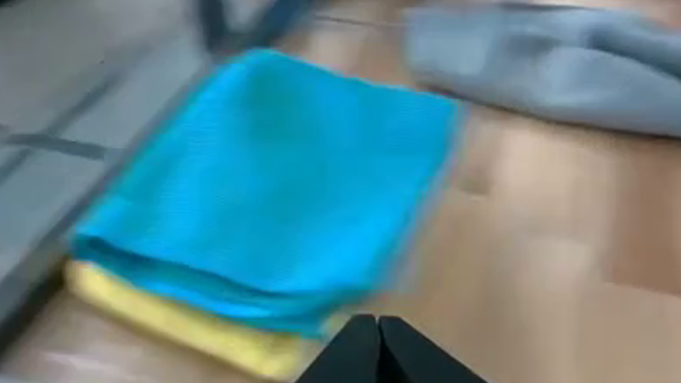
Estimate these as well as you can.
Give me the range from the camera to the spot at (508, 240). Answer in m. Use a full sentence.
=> From the viewpoint of this photo, the spot at (508, 240) is 0.278 m away.
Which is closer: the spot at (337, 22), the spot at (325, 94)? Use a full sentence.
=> Looking at the spot at (337, 22) and the spot at (325, 94), what sits nearer the lens is the spot at (325, 94).
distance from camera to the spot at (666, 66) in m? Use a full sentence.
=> The spot at (666, 66) has a depth from the camera of 0.361 m.
